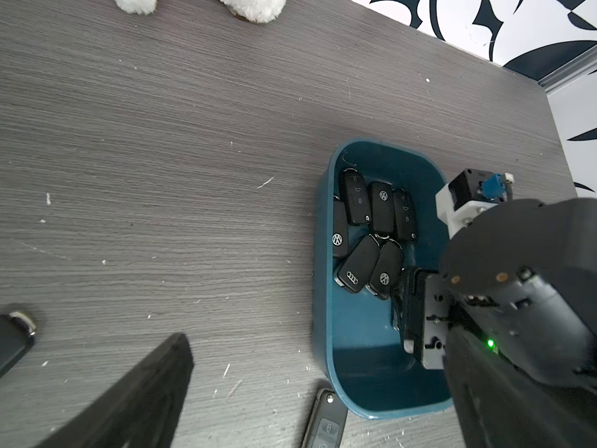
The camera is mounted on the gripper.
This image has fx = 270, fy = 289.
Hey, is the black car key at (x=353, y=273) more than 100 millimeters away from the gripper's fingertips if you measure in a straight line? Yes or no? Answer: yes
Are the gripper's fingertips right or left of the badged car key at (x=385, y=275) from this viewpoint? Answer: left
